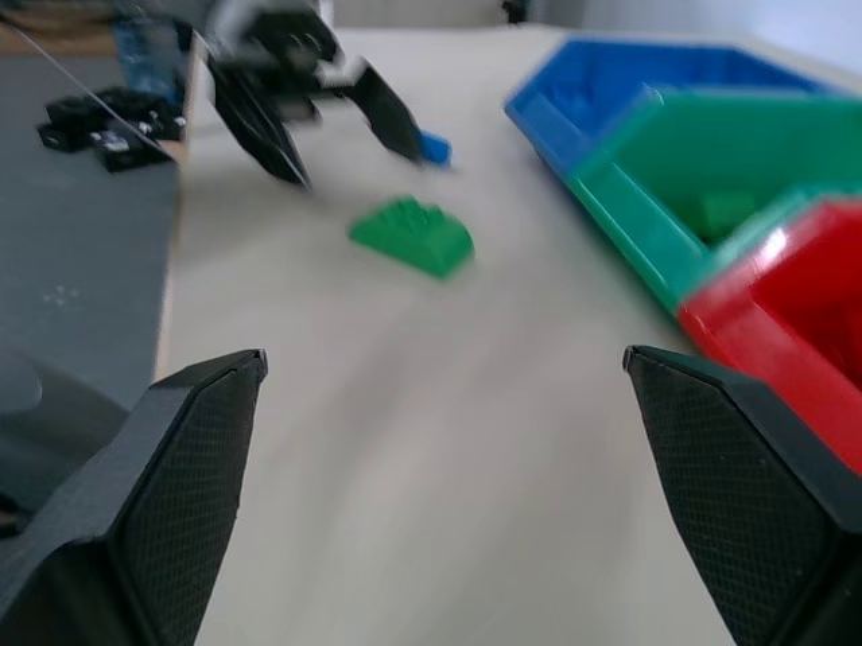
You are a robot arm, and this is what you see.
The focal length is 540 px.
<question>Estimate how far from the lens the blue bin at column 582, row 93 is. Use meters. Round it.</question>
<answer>0.38m.</answer>
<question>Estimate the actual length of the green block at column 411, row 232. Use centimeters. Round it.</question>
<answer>6cm.</answer>
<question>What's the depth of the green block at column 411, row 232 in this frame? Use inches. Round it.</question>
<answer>11in.</answer>
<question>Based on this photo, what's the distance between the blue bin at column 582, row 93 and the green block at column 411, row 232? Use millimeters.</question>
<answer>205mm.</answer>
